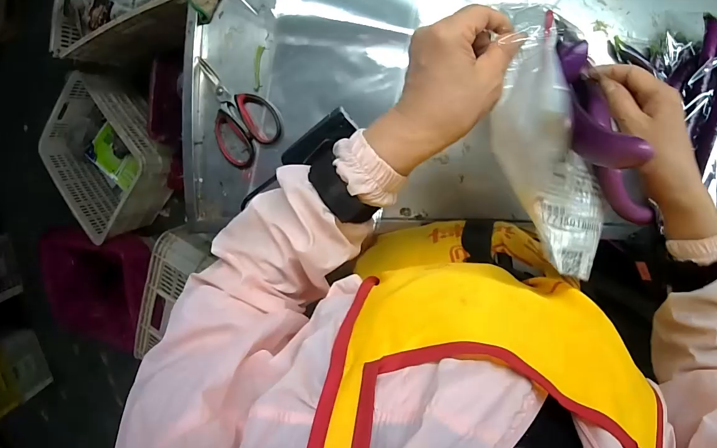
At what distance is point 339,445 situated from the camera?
0.526ft

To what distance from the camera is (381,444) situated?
0.156 meters

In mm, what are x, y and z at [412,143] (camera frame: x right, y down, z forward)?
(37, -57, 264)

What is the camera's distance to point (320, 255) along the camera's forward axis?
290mm

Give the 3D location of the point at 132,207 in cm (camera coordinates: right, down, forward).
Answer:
(-90.4, -7.6, 135.1)

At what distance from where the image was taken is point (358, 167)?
273 millimetres

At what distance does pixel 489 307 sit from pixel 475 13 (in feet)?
0.675

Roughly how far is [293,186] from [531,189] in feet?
0.573

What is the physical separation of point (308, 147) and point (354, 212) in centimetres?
7.9

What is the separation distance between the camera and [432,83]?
0.251 meters

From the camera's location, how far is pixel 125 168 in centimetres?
163.5

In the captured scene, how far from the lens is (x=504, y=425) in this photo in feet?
0.492

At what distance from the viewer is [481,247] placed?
37.1cm

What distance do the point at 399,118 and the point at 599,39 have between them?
0.415 metres

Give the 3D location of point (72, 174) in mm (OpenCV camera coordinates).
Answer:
(-1416, -263, 1501)

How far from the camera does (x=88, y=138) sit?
1.553 meters
